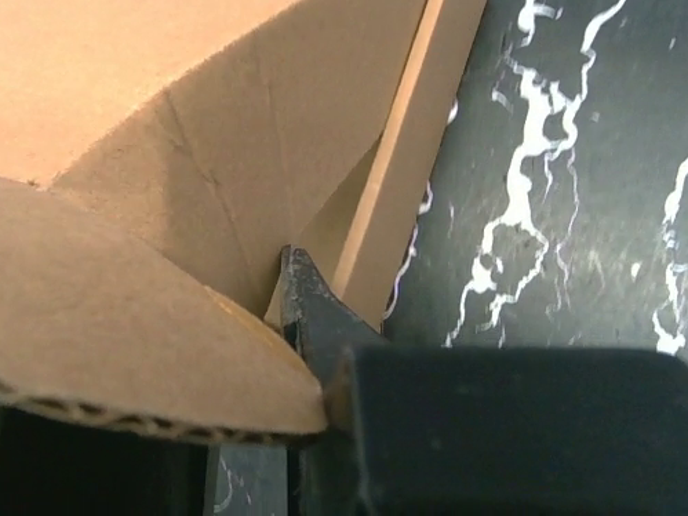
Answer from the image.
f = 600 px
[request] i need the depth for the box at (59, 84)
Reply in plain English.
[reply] Its depth is about 11.1cm.
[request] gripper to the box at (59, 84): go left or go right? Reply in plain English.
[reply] Left, that's it.
